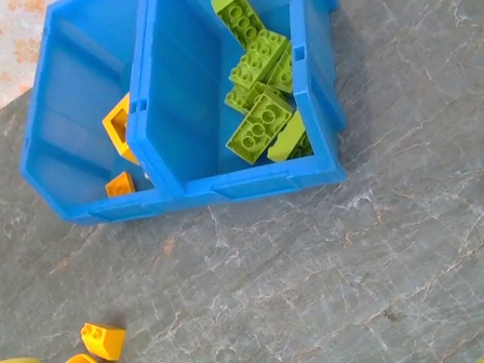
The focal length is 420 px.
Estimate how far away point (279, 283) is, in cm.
38.1
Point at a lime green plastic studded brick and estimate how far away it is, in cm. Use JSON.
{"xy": [232, 7], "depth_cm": 40.9}
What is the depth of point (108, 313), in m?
0.465
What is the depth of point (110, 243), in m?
0.490
